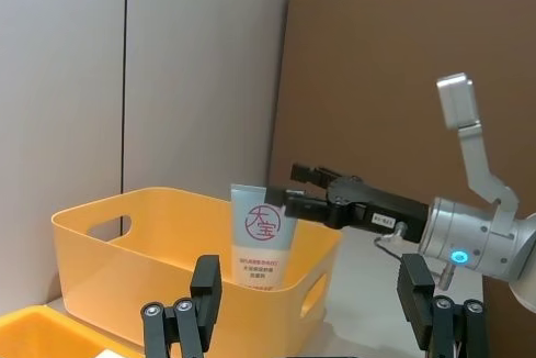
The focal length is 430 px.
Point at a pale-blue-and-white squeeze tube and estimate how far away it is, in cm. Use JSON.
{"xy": [264, 232], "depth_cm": 46.6}
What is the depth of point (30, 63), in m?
0.44
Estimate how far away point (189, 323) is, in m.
0.15
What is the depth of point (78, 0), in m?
0.47
